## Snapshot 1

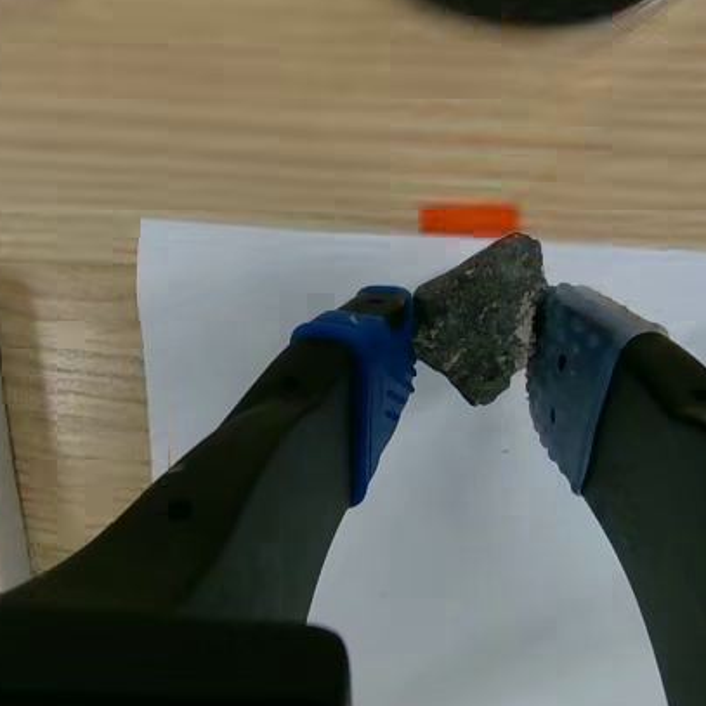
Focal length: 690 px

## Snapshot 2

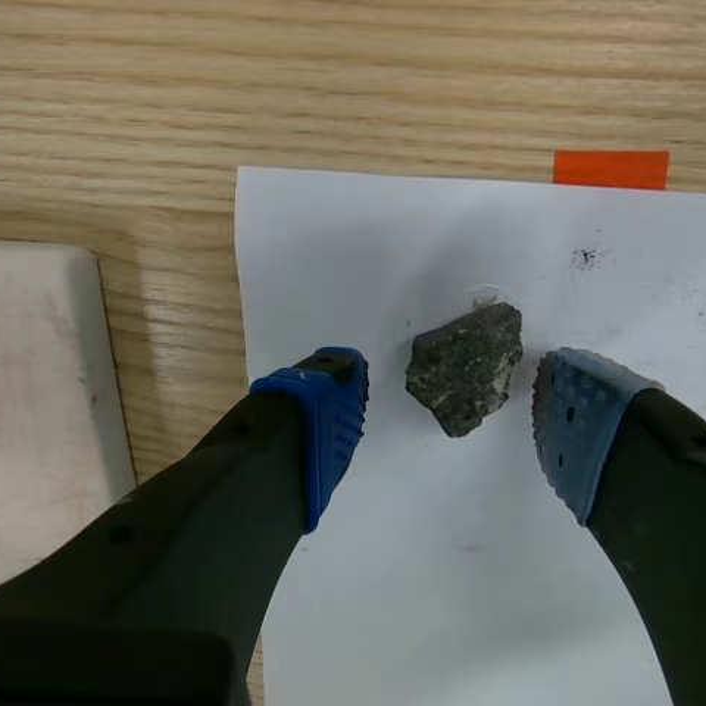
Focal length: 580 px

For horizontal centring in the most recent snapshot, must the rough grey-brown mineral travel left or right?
left
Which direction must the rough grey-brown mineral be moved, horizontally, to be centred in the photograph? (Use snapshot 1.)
left
